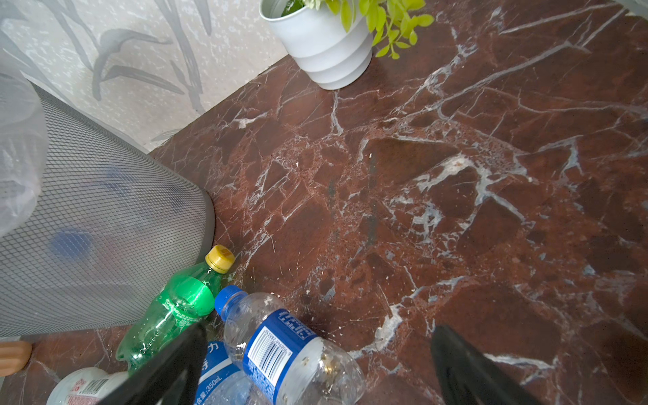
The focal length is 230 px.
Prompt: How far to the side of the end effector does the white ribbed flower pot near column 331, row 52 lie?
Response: Right by 2.3 cm

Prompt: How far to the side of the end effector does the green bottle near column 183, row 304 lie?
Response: Left by 14.2 cm

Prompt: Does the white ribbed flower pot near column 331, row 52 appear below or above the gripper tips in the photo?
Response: Above

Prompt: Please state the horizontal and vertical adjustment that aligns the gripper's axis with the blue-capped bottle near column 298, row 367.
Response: Left by 1.1 cm, down by 8.6 cm

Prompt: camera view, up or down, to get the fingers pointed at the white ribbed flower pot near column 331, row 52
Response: Up

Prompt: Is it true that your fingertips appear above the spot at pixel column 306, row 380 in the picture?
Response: Yes

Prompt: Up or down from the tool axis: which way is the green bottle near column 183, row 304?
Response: Down

